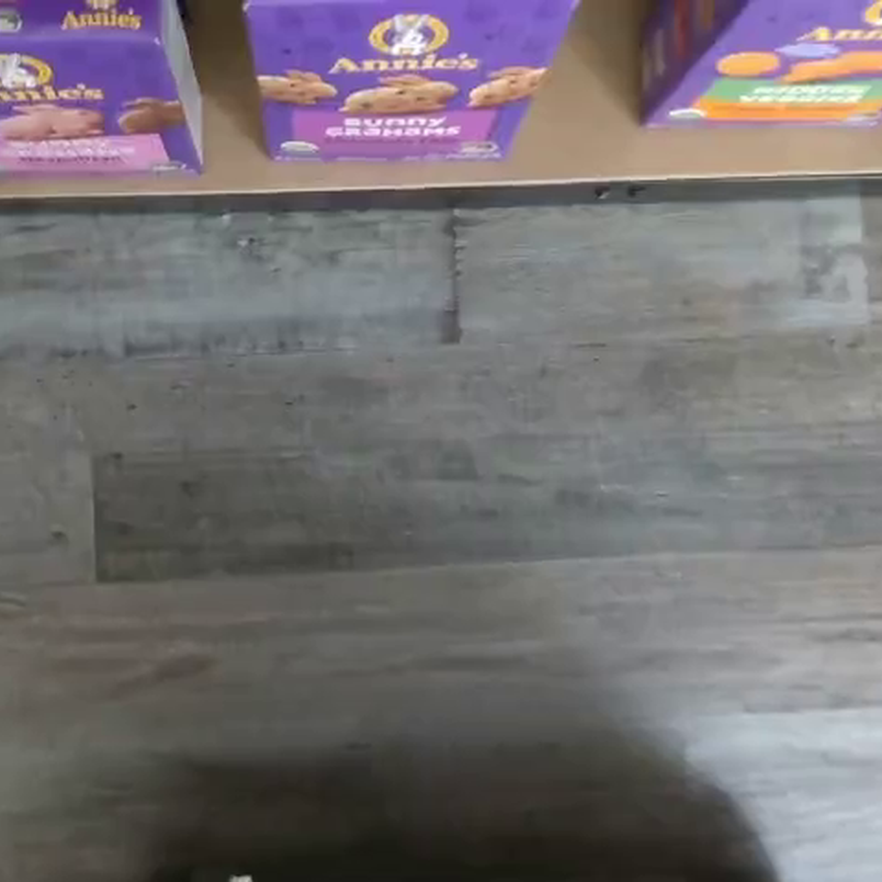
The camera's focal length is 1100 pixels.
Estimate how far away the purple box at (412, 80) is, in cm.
52.8
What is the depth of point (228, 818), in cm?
69.6
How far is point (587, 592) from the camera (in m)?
0.703
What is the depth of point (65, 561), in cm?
70.7
